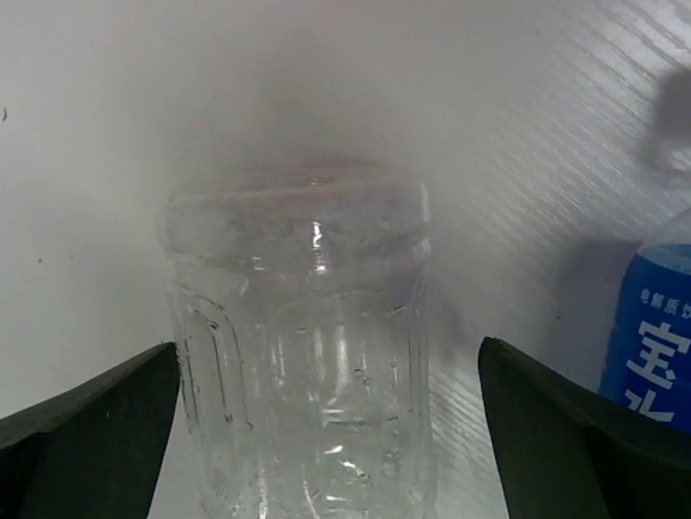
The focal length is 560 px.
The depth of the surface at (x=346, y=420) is 16.6 cm.
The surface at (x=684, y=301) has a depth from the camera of 10.5 cm.
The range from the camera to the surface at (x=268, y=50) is 16.0 cm.
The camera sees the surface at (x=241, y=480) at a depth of 17.5 cm.
